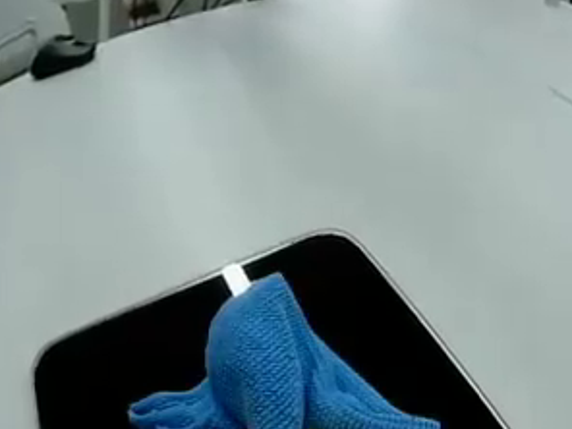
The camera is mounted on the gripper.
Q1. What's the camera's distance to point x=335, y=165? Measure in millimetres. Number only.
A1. 248

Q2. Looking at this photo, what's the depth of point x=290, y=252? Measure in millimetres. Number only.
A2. 192

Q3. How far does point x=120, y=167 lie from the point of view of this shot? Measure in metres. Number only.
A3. 0.267

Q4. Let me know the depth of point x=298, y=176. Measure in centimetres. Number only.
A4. 24.1

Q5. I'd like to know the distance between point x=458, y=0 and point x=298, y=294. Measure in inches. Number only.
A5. 26.1

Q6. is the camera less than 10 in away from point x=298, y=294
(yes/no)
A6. yes

